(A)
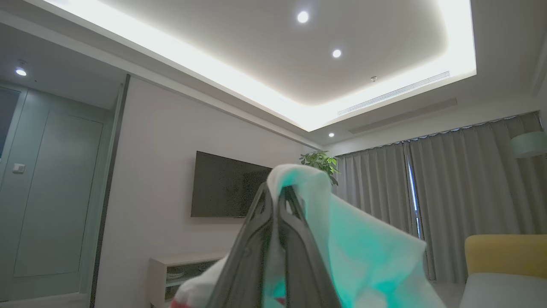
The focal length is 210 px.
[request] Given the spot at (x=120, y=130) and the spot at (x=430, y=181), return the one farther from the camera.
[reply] spot at (x=430, y=181)
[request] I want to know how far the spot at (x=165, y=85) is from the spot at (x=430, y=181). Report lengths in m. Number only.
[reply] 3.66
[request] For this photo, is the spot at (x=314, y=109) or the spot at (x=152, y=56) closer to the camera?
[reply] spot at (x=152, y=56)
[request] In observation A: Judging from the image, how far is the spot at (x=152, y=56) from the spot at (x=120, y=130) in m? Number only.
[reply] 0.81
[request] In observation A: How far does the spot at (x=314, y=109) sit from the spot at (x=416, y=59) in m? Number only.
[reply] 1.50
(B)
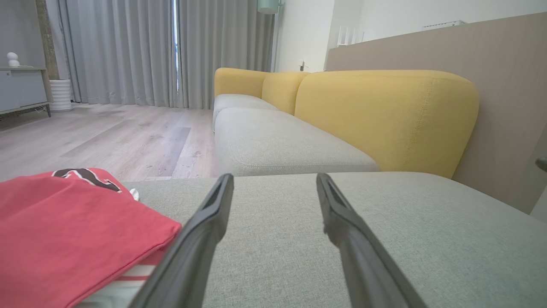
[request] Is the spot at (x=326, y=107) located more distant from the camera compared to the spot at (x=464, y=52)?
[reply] yes
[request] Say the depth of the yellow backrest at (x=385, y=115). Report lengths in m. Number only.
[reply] 0.80
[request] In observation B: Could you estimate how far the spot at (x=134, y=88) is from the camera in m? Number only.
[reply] 3.07
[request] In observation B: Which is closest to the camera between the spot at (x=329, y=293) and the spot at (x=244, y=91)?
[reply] spot at (x=329, y=293)
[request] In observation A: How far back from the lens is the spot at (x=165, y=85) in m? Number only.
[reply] 2.30
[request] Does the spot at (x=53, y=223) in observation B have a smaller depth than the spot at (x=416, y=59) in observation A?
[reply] yes
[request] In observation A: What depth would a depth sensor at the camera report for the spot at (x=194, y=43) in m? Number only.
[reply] 2.24
